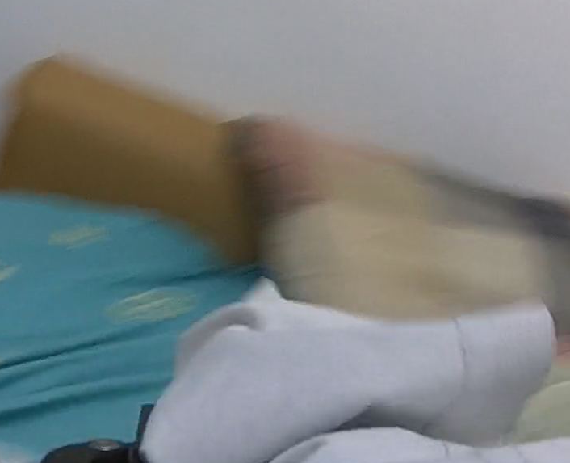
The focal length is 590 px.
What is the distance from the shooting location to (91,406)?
1.167 ft

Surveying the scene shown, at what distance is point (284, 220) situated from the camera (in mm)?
701

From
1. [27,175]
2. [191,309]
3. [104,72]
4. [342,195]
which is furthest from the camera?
[104,72]

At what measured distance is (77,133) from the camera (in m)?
0.778

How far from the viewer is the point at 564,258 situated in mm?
827

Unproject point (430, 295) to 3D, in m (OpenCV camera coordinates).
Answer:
(0.170, 0.071, 0.679)

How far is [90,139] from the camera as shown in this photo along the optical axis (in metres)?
0.780

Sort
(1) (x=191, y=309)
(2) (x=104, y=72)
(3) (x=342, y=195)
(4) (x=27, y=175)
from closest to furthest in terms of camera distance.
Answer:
(1) (x=191, y=309)
(3) (x=342, y=195)
(4) (x=27, y=175)
(2) (x=104, y=72)

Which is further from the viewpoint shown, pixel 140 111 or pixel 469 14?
pixel 469 14

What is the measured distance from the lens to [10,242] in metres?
0.524

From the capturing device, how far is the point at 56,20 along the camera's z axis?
2.865 feet

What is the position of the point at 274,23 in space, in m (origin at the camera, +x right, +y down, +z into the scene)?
(-0.009, -0.327, 0.913)

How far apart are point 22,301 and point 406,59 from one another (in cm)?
73.9

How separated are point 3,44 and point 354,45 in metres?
0.568

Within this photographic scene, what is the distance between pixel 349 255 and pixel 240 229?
20.3 centimetres

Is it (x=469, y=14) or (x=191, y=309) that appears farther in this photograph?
(x=469, y=14)

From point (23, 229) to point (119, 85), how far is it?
0.337 metres

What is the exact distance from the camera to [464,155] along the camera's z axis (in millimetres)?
997

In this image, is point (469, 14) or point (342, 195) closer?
point (342, 195)

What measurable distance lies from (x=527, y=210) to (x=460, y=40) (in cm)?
31.2

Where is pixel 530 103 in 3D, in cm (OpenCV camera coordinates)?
(44.1, -22.8, 99.0)

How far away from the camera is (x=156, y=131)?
31.55 inches

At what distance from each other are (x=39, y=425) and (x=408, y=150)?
793mm
